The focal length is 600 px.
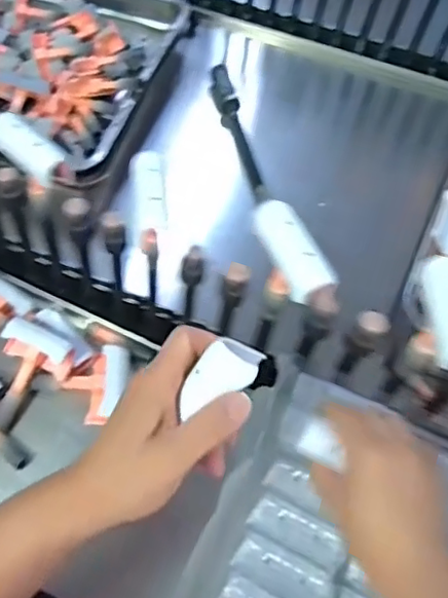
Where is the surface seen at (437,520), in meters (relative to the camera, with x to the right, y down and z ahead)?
(0.128, 0.131, 0.424)

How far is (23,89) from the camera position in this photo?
74.5 cm

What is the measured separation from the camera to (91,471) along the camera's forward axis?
1.209ft

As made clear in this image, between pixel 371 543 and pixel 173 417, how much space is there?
0.497ft

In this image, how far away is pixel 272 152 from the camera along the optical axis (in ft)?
3.59

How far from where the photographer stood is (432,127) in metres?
1.03

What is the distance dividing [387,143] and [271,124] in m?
0.20

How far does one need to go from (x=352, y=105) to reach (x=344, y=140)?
2.52 inches

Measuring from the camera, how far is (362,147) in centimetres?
107.4

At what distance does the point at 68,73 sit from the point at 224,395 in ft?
1.85

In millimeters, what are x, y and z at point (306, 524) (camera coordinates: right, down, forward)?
(58, 165, 510)

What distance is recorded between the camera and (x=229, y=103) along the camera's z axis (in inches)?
33.08

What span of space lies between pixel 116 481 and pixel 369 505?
0.553 ft

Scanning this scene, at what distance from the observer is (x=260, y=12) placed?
36.96 inches

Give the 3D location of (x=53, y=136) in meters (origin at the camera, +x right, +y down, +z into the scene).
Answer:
(-0.230, -0.222, 0.765)

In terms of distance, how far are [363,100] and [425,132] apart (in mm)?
117

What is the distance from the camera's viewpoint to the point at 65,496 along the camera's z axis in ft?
1.21

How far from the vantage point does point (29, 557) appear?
1.173 ft
